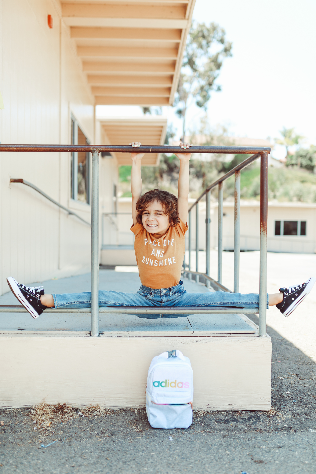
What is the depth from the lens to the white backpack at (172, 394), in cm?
172.5
